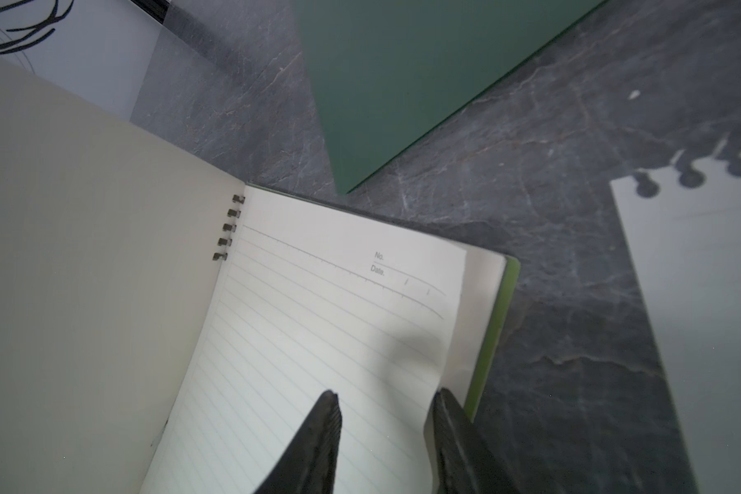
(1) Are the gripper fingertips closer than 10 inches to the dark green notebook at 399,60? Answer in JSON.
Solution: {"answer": true}
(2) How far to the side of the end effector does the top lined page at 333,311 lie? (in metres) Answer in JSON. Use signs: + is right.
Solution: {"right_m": -0.027}
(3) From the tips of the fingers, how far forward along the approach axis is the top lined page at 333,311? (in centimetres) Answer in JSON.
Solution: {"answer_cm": 4.2}
